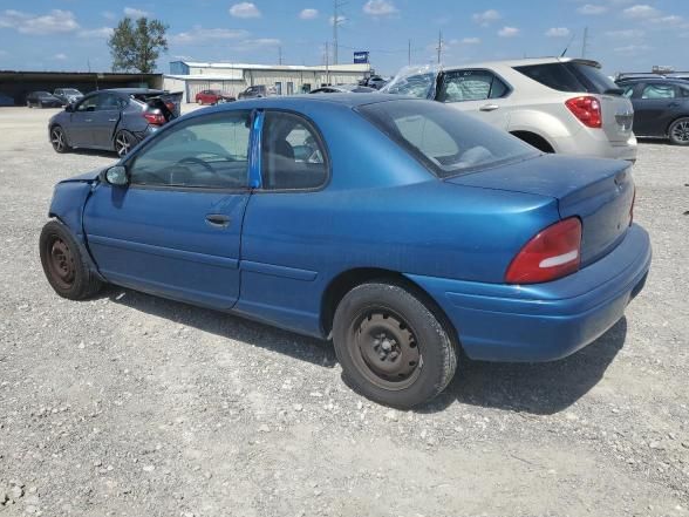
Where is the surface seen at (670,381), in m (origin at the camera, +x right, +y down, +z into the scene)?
(1.77, 0.67, 3.30)

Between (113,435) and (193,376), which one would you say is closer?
(113,435)

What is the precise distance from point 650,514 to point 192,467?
1899 mm

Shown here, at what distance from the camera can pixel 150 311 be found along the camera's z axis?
14.7ft

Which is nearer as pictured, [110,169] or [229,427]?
[229,427]

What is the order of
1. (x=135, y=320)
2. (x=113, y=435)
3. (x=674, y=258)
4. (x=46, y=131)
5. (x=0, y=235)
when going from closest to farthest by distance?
(x=113, y=435) < (x=135, y=320) < (x=674, y=258) < (x=0, y=235) < (x=46, y=131)

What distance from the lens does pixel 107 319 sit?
14.3ft

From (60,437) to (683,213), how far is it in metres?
6.66

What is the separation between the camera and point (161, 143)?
3939 mm

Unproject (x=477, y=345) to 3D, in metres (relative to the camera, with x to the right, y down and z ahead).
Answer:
(0.61, 0.40, 2.76)

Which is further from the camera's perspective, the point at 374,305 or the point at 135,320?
the point at 135,320

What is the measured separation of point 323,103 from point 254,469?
193 centimetres

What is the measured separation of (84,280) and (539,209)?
3447 millimetres

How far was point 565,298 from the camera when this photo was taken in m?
2.59

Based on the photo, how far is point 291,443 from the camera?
2.86 meters

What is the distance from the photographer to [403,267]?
2.82 meters

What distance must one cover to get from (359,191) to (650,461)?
1783 mm

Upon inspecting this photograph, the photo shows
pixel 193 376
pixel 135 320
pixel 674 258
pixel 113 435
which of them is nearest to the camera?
pixel 113 435

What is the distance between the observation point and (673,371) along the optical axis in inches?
134

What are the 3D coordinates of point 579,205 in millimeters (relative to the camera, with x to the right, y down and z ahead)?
(1067, -240, 2742)

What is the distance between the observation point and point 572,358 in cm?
357

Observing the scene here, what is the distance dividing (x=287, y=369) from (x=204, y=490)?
1.09 metres

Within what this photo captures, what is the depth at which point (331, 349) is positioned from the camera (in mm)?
3789
